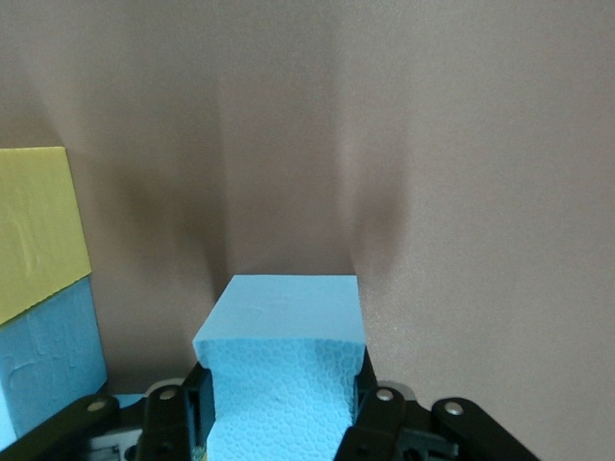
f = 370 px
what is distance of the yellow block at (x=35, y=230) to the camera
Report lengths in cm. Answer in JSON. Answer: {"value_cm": 15.5}
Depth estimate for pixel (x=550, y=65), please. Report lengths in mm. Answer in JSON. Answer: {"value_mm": 152}
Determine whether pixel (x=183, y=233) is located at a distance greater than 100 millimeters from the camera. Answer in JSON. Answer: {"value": true}
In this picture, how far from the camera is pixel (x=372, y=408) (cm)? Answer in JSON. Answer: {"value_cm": 10.9}
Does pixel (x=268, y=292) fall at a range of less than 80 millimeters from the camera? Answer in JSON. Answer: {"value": false}
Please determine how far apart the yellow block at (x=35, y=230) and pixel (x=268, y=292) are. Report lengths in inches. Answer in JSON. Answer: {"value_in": 4.0}
